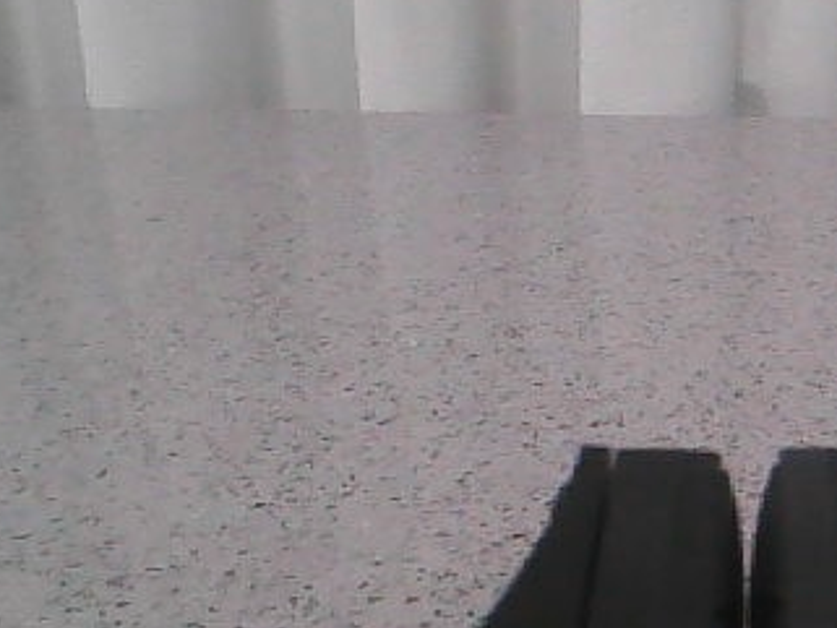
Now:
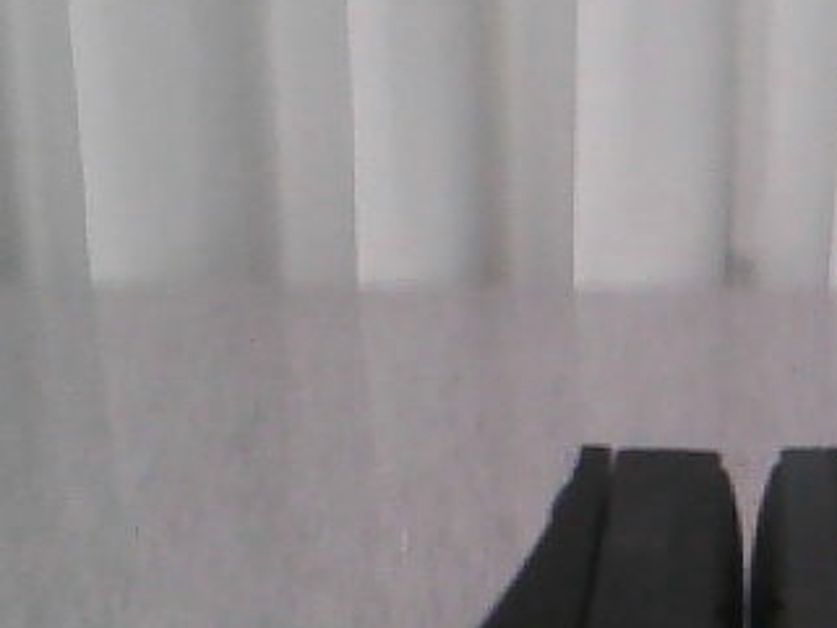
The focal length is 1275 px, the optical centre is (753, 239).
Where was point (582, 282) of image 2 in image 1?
[588, 114]
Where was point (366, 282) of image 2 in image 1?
[368, 111]
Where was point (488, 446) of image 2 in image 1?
[496, 260]
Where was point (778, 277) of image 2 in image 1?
[788, 105]
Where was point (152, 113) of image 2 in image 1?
out of view
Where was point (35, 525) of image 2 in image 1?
[40, 328]
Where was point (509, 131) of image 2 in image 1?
out of view
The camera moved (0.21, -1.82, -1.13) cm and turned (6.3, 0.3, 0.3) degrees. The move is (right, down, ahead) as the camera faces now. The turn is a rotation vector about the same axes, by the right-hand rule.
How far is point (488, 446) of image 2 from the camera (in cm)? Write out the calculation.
Match in image 1: (496, 260)
Lens distortion: small
Without the rotation = (496, 260) rotated by (-6.3, -0.3, -0.3) degrees = (487, 403)
Parallax in y = 403 - 446 = -43 px
Pixels from centre = 403 - 239 = 164 px
Depth = (focal length × move down - pixels from centre × move ahead) / parallax = (1275 × (-1.82) - 164 × (-1.13)) / (-43) = (-2320.5 - (-185.32)) / (-43) = -2135.18 / (-43) = 49.7 cm
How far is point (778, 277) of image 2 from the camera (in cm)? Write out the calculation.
Match in image 1: (788, 105)
Lens distortion: small
Without the rotation = (788, 105) rotated by (-6.3, -0.3, -0.3) degrees = (781, 246)
Parallax in y = 246 - 277 = -31 px
Pixels from centre = 246 - 239 = 7 px
Depth = (focal length × move down - pixels from centre × move ahead) / parallax = (1275 × (-1.82) - 7 × (-1.13)) / (-31) = (-2320.5 - (-7.91)) / (-31) = -2312.59 / (-31) = 74.6 cm
